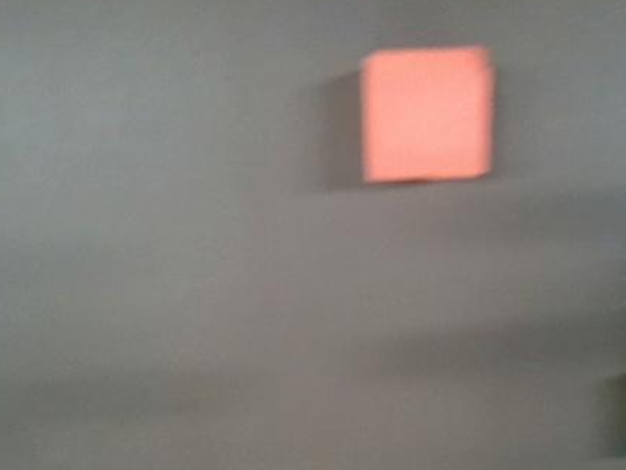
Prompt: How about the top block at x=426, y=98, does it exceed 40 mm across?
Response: Yes

